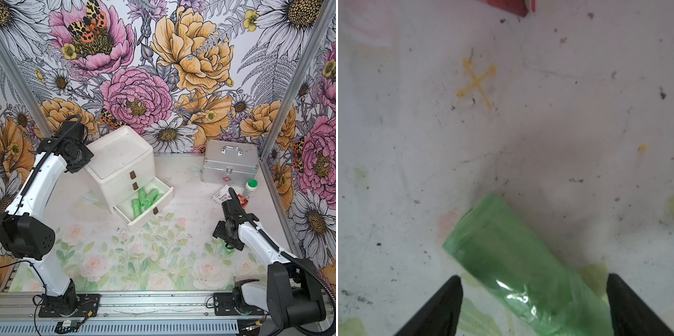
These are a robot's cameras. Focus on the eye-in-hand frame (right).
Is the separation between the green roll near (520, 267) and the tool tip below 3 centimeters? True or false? true
